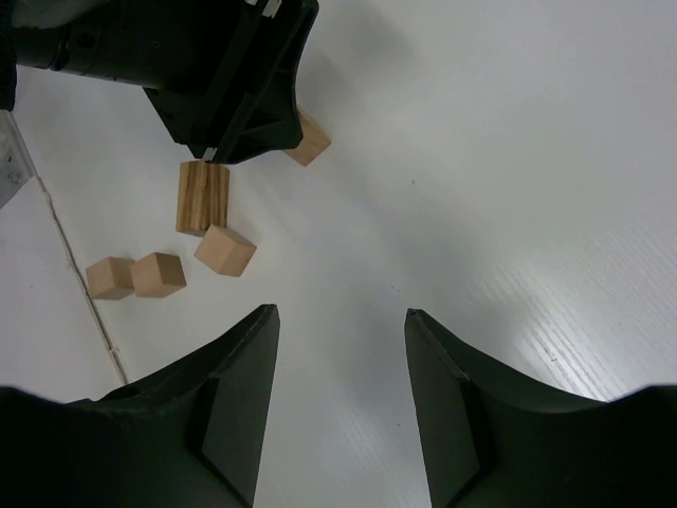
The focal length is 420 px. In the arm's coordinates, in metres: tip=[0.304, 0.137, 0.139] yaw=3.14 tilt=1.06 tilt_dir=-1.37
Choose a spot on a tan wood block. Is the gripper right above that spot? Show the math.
Tan wood block: pixel (224, 251)
Going straight down, the gripper lands at: (415, 324)
Gap right in the image ≈ -0.140 m
Gap up in the image ≈ 0.058 m
Image right, in the arm's axes = (cos(yaw), sin(yaw)) = (cos(3.14), sin(3.14)) = (-1.000, 0.002)
Image up, in the arm's axes = (-sin(yaw), cos(yaw)) = (-0.002, -1.000)
Move = gap right × image right + gap up × image up = -0.140 × (-1.000, 0.002) + 0.058 × (-0.002, -1.000) = (0.140, -0.058) m
New position = tip + move = (0.304, 0.137) + (0.140, -0.058) = (0.444, 0.079) m
Distance to move = √(0.140² + (-0.058)²) = 0.152 m
Lined up (within 0.02 m)? 0.152 ≥ 0.02, so no
